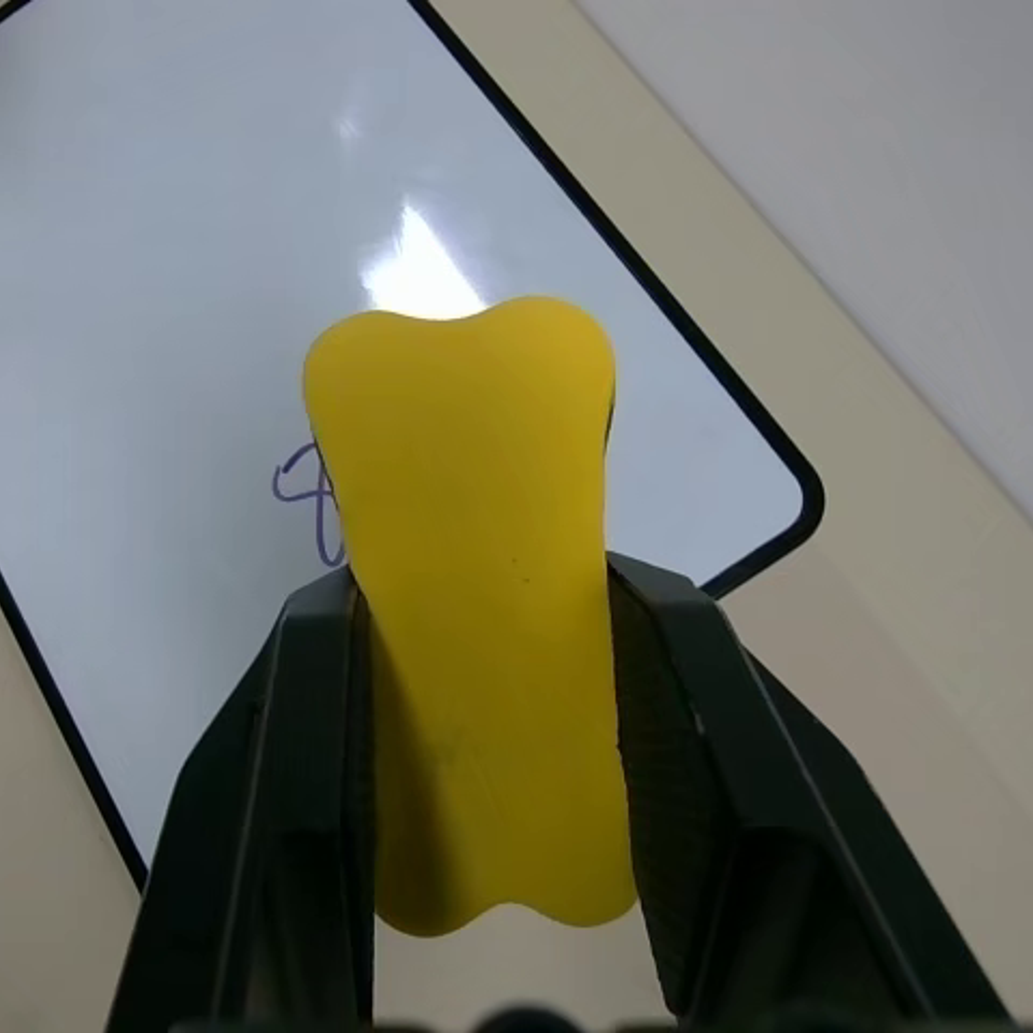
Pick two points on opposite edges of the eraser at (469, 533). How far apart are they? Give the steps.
Actual size ≈ 6.2 cm
Opposite edges: (455, 319), (495, 905)
Size in pixels = √((495 − 455)² + (905 − 319)²) = 587 px
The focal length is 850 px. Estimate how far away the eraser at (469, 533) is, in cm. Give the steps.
Distance = focal length × actual size / size in pixels = 850 × 6.2 / 587 = 9.0 cm
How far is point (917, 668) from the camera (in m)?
0.22
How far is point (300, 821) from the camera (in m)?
0.06
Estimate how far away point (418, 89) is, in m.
0.25
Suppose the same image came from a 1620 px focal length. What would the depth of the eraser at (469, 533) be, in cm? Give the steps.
Distance = focal length × actual size / size in pixels = 1620 × 6.2 / 587 = 17.1 cm
